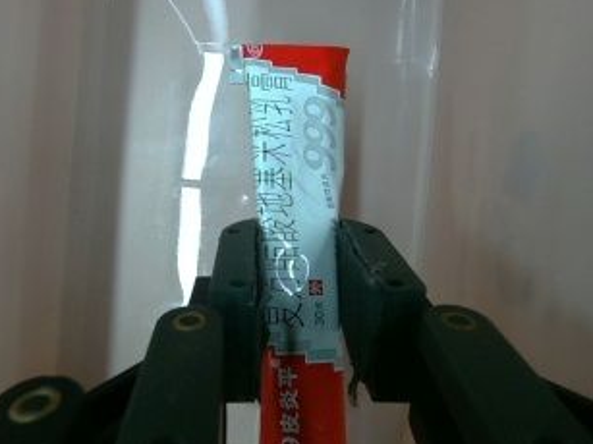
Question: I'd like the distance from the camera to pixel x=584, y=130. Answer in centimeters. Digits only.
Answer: 16.8

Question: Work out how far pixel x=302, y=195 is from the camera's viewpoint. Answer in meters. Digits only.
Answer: 0.102

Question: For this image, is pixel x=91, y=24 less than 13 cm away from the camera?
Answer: No

